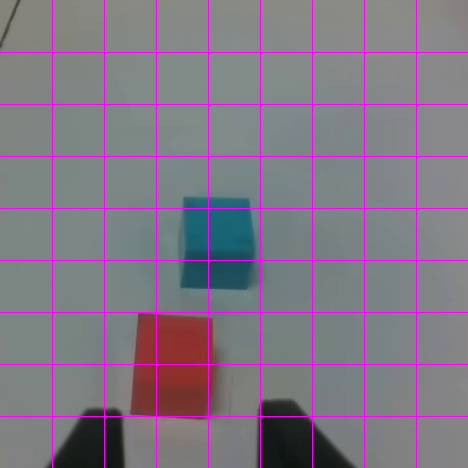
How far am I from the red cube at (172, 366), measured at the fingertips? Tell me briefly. Looks like 24.3 centimeters.
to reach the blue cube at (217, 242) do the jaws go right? Yep.
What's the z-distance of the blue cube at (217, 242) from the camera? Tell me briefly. The blue cube at (217, 242) sits about 41.0 centimeters away.
